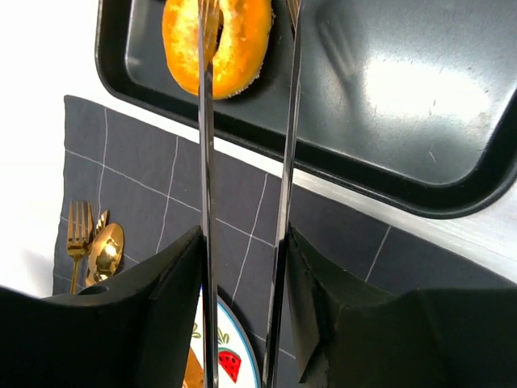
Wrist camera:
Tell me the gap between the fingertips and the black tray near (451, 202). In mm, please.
125mm.
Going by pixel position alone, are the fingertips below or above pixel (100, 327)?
Above.
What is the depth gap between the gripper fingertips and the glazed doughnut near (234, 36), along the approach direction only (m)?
0.133m.
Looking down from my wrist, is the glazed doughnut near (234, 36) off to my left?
Yep.
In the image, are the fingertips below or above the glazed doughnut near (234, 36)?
Below.
